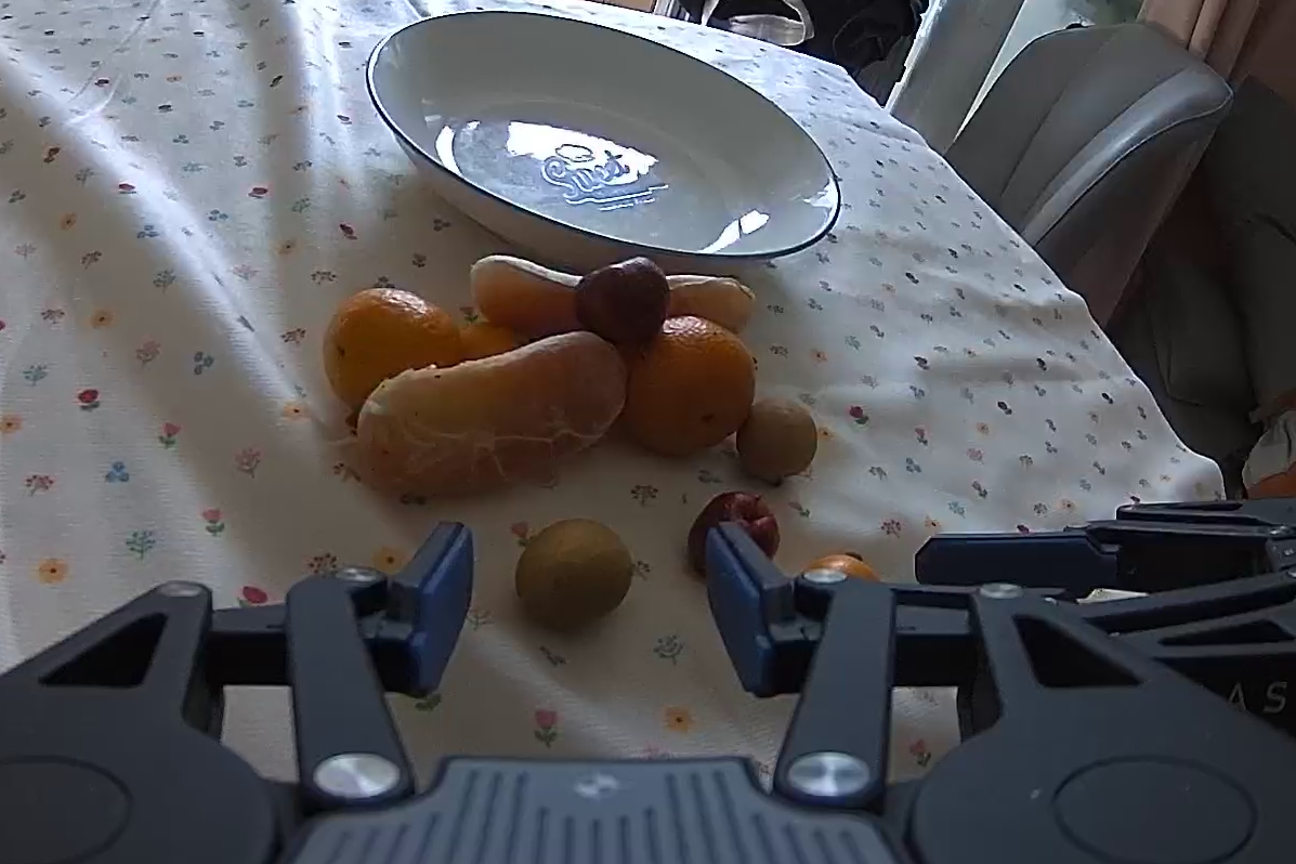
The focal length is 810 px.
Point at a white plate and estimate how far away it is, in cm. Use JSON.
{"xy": [588, 142], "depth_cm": 37.1}
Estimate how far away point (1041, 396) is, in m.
0.336
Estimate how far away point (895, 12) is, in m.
1.166
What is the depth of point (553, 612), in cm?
18.6
